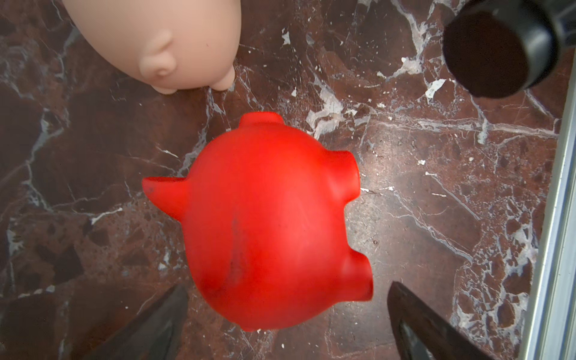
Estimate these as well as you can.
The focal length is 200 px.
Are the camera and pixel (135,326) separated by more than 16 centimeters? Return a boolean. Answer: False
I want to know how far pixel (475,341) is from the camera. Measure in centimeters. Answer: 20.2
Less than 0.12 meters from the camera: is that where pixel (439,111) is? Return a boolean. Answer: False
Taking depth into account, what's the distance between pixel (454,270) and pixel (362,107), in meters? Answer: 0.179
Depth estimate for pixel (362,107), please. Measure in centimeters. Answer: 19.9
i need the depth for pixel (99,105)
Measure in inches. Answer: 7.0
